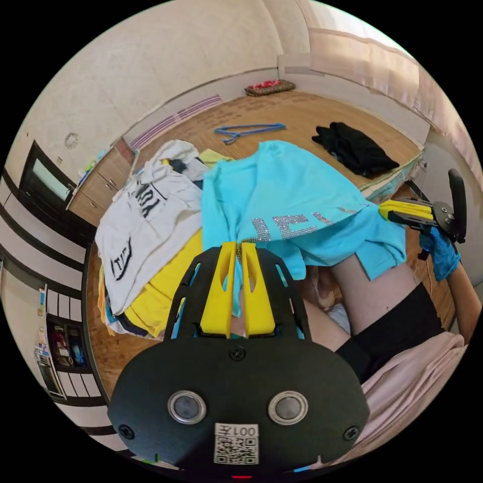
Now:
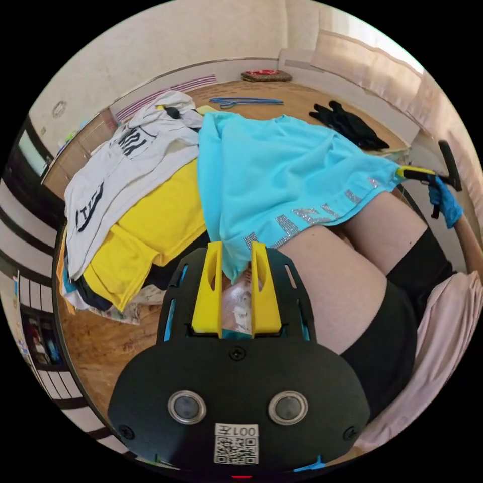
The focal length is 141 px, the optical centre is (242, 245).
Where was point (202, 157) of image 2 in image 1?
[205, 231]
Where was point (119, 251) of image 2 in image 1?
[153, 301]
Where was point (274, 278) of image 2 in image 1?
moved
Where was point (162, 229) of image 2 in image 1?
hidden
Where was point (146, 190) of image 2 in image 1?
[167, 258]
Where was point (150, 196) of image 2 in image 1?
[171, 263]
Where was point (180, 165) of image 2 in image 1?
[190, 235]
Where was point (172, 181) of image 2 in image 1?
[185, 251]
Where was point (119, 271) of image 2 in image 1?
[154, 314]
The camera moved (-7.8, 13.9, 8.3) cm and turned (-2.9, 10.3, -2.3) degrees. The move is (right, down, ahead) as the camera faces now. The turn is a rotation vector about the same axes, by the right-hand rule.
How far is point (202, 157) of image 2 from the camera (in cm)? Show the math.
In image 1: (205, 231)
Lens distortion: too large to triangulate
Estimated depth ≈ 28.4 cm
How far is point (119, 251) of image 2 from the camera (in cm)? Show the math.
In image 1: (153, 301)
Lens distortion: too large to triangulate
Estimated depth ≈ 25.4 cm
